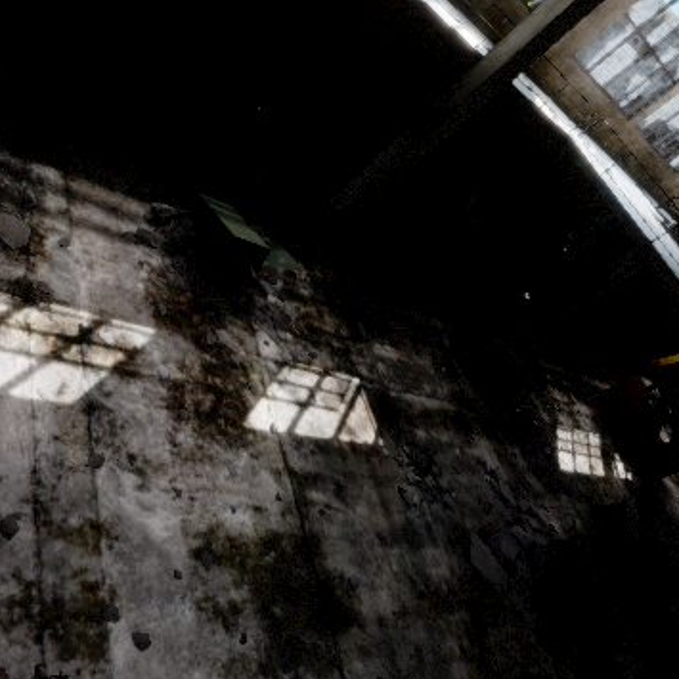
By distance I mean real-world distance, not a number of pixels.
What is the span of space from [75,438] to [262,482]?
2.44 metres

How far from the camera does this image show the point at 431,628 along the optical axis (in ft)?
27.1

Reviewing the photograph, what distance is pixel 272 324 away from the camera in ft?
30.6

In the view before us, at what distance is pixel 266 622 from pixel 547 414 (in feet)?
36.5

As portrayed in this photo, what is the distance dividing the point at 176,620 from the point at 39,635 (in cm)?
133

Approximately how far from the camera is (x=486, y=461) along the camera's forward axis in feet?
39.5

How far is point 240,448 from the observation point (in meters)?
7.40

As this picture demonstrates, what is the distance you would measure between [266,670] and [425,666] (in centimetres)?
255

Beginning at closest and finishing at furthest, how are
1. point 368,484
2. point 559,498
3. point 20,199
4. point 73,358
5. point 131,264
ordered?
point 73,358, point 20,199, point 131,264, point 368,484, point 559,498

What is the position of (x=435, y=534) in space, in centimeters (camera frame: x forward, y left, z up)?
(948, -134, -288)

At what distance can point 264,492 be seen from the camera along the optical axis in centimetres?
732

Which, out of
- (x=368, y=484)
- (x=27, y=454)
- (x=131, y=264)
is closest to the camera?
(x=27, y=454)

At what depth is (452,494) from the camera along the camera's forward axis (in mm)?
10477

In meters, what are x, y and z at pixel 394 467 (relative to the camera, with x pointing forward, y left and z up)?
(9.67, -0.78, -1.95)

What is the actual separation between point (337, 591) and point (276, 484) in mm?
1398

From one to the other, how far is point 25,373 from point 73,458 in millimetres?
977

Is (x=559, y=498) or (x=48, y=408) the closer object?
(x=48, y=408)

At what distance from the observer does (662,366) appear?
2583 centimetres

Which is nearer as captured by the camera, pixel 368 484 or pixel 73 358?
pixel 73 358

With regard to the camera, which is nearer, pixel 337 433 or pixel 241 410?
pixel 241 410

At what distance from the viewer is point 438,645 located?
816 cm

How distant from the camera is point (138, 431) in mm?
6382

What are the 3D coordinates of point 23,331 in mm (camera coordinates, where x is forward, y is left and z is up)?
(5933, 3284, 73)
